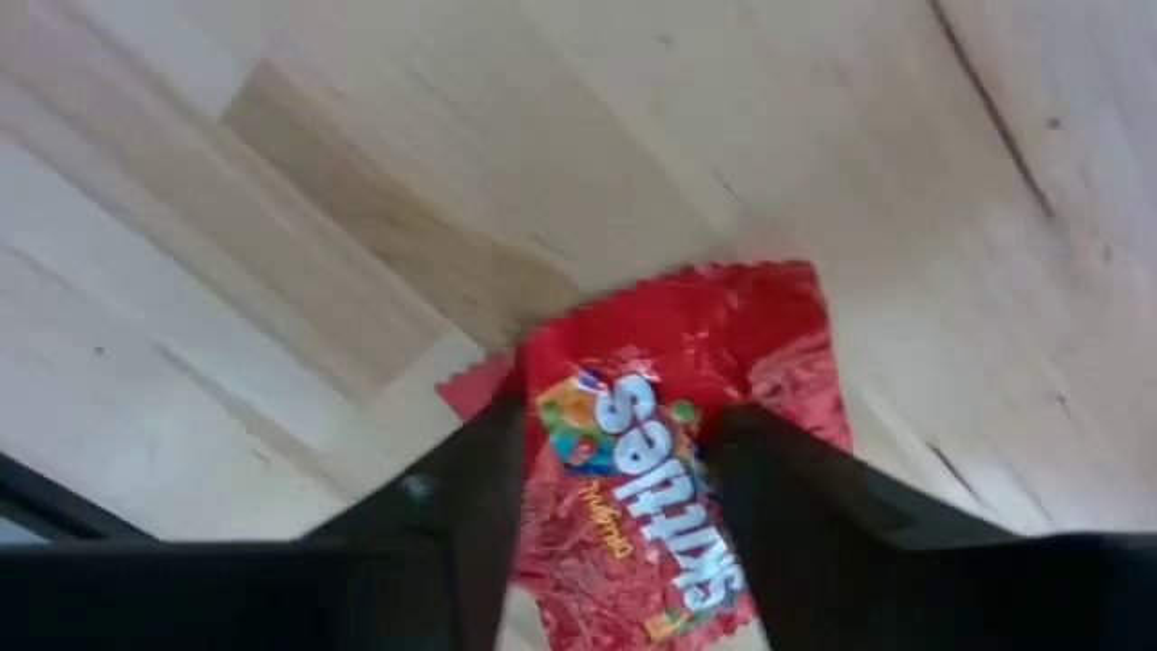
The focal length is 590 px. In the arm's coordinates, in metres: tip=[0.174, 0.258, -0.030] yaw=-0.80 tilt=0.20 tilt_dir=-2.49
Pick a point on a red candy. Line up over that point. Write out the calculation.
Red candy: at (678, 474)
Where the gripper would land: (632, 422)
Offset right in the picture ≈ 0.008 m
Offset up in the picture ≈ -0.006 m
Picture right, in the arm's axes = (cos(yaw), sin(yaw)) = (cos(-0.80), sin(-0.80)) = (0.697, -0.717)
Picture up, in the arm's axes = (-sin(yaw), cos(yaw)) = (0.717, 0.697)
Move = offset right × picture right + offset up × picture up = 0.008 × (0.697, -0.717) + (-0.006) × (0.717, 0.697) = (0.001, -0.010) m
Goal = tip + move = (0.174, 0.258) + (0.001, -0.010) = (0.175, 0.248) m
Distance to move = √(0.001² + (-0.010)²) = 0.010 m
Lined up before the move (within 0.02 m)? 0.010 < 0.02, so yes
